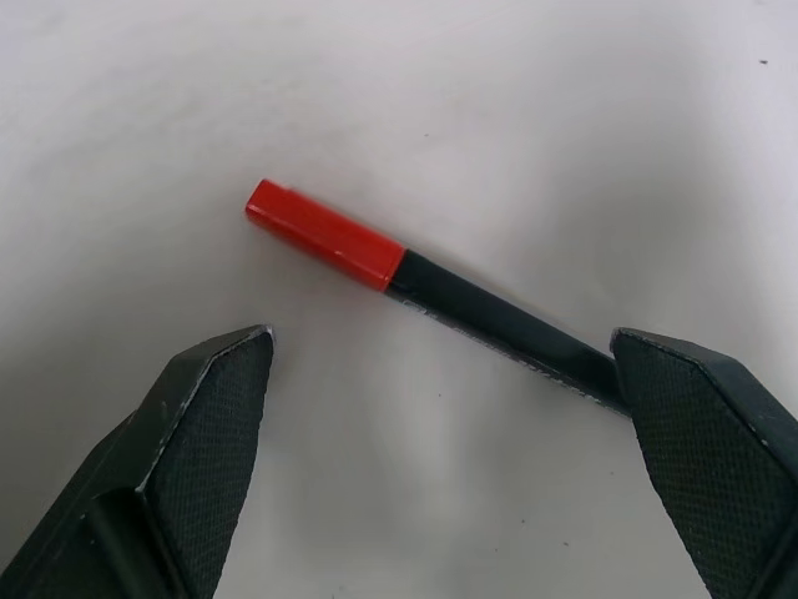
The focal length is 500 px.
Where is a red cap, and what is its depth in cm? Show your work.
Position in the image: (369, 256)
Opposite edges: (251, 198), (395, 270)
Span in the image = sqrt((395 - 251)^2 + (270 - 198)^2) = 161 px
Actual span ≈ 3.6 cm
Depth = focal length * actual span / span in the image = 500 * 3.6 / 161 = 11.2 cm
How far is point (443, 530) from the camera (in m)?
0.111
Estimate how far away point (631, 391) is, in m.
0.096
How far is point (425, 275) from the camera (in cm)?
11.2
